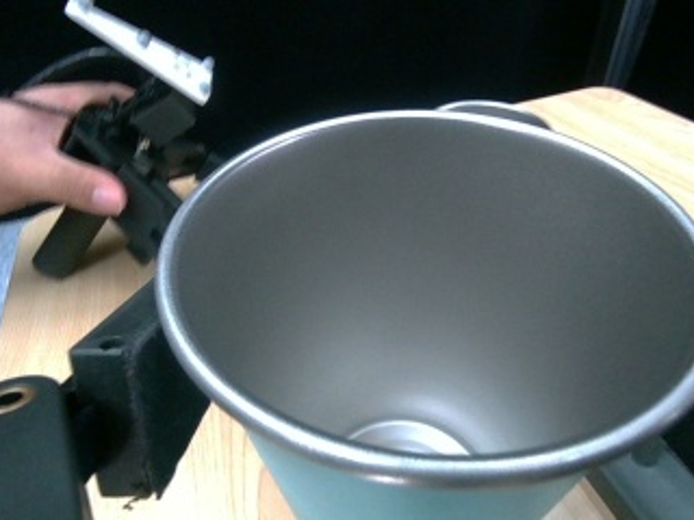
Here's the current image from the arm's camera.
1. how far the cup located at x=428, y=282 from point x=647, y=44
Roughly 1442 millimetres
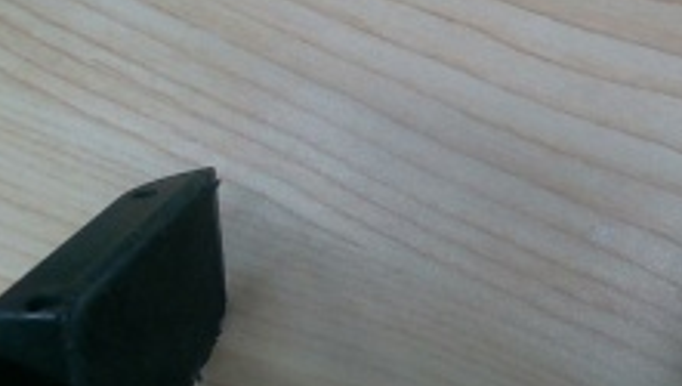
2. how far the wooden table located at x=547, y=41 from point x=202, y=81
Roughly 64 millimetres
